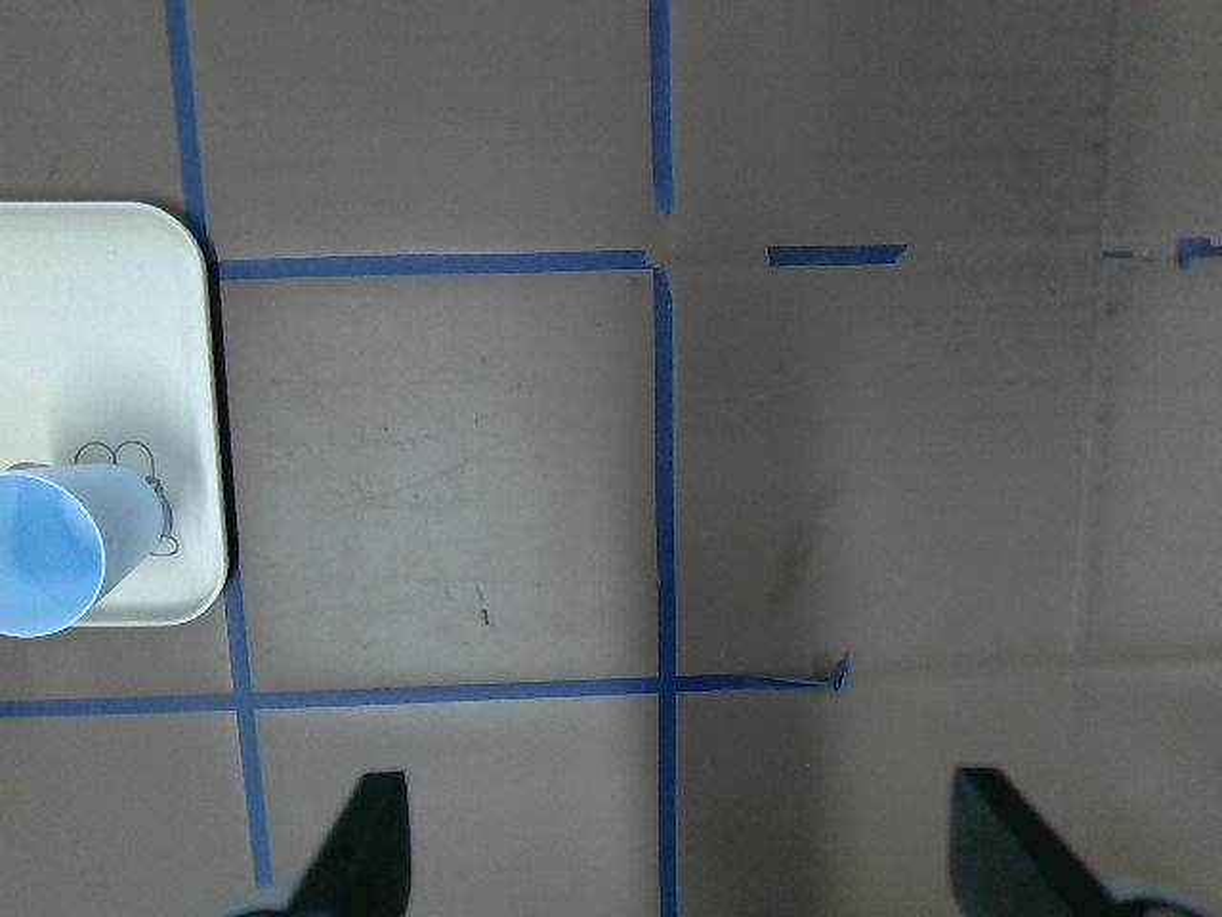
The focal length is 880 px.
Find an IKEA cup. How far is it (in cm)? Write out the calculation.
Location: (52, 562)
Edge pixels: (81, 465), (81, 618)
Size in pixels = 618 - 465 = 153 px
Physical size ≈ 7.6 cm
Distance = focal length × physical size / size in pixels = 880 × 7.6 / 153 = 43.7 cm
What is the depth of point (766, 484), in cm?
49.1
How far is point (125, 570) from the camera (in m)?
0.422
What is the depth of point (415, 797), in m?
0.515
